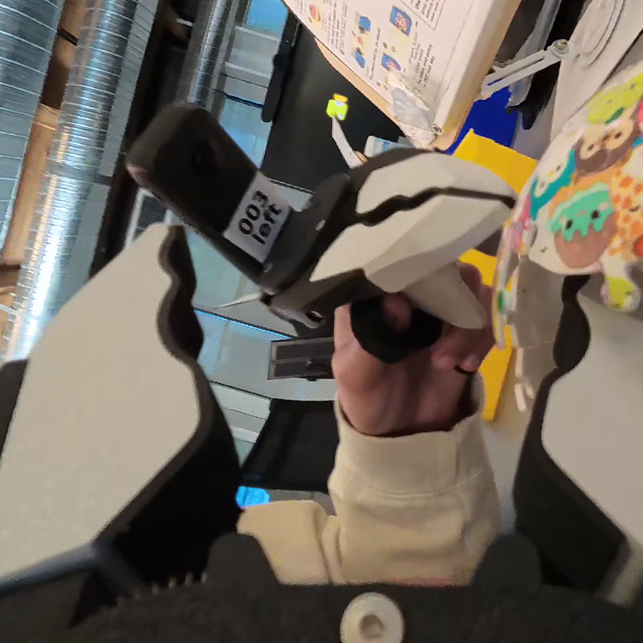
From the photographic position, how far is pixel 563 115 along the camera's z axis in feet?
1.72

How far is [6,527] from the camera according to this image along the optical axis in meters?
0.07

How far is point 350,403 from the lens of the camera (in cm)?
27.7

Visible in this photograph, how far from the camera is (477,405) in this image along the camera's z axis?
302mm

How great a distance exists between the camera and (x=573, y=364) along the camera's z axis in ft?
0.30

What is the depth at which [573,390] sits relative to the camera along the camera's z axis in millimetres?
77

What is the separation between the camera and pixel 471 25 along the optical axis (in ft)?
1.30

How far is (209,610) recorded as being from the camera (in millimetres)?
55

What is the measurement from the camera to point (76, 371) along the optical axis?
0.288 ft

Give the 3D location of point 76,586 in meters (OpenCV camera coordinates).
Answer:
(-0.025, 0.027, 0.063)

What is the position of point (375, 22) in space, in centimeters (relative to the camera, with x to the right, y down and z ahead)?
(6.0, -31.5, 51.0)

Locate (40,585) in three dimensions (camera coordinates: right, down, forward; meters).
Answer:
(-0.029, 0.027, 0.063)
